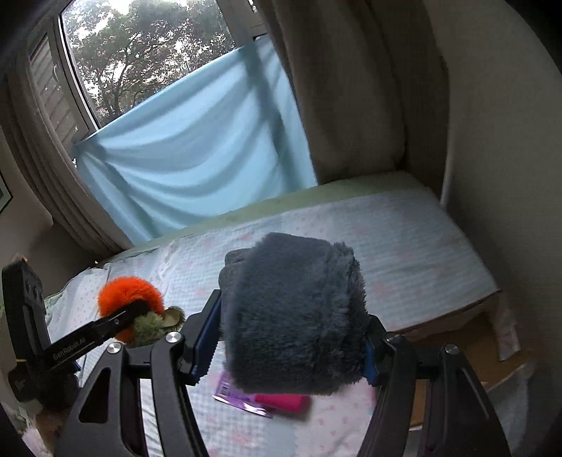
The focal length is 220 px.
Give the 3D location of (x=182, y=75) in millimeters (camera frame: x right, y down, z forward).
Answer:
(-474, -780, 724)

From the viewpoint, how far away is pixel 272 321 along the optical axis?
77mm

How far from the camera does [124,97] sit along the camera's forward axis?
73.1 cm

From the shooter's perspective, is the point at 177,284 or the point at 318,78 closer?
the point at 318,78

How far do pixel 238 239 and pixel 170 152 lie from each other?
0.64 metres

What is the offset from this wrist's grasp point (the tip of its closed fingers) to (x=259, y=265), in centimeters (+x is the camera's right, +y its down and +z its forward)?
(-1.1, -2.5, -3.5)

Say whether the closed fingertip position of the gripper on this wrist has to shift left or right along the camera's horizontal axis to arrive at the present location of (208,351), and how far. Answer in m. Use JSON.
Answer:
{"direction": "left", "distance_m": 0.031}

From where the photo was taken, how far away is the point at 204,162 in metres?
1.04

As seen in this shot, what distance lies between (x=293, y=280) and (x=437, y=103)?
3.046 ft

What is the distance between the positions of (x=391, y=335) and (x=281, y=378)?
4.7cm

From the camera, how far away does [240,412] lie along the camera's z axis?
398 mm

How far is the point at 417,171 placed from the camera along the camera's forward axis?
0.79 metres

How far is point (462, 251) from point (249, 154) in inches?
39.71

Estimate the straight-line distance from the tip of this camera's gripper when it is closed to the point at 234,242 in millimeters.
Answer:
713

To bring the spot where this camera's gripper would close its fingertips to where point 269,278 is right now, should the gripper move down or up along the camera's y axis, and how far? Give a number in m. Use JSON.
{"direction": "up", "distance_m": 0.020}

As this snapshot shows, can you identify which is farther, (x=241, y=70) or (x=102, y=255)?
(x=102, y=255)

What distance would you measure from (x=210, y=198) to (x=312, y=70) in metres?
0.87

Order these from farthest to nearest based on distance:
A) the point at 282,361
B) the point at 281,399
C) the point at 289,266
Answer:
the point at 281,399
the point at 289,266
the point at 282,361

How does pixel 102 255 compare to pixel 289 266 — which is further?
pixel 102 255

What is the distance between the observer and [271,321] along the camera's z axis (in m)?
0.08

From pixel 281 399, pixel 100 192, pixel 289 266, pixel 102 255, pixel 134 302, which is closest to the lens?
pixel 289 266

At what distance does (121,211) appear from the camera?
116.1cm

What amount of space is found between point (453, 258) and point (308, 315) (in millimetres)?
628

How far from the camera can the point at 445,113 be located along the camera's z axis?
0.56m

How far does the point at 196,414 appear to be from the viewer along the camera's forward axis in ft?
1.33

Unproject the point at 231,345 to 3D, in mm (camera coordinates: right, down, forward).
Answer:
(-20, 41, 75)

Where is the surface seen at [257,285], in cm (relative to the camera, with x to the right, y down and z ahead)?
(-1.0, 1.9, 8.6)
